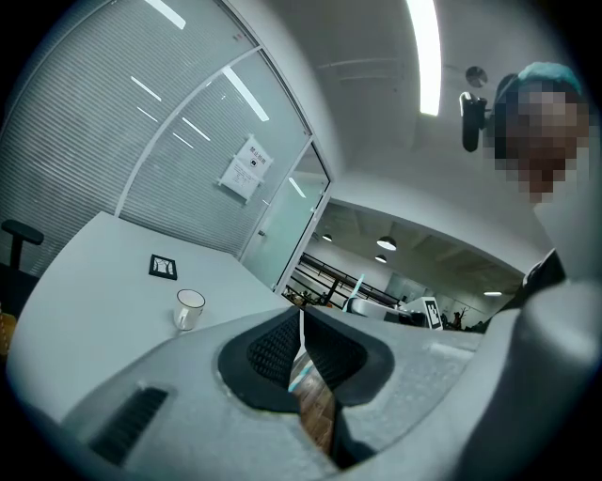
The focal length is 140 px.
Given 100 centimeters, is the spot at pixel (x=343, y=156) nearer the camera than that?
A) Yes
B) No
B) No
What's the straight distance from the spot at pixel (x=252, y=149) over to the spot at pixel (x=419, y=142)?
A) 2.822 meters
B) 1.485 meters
A) 2.822 meters
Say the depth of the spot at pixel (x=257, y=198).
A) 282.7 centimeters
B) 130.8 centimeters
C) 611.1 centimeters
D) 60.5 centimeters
B) 130.8 centimeters
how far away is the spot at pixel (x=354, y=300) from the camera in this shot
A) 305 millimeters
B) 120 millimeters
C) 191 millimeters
C) 191 millimeters
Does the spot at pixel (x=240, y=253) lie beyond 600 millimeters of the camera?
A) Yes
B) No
A) Yes
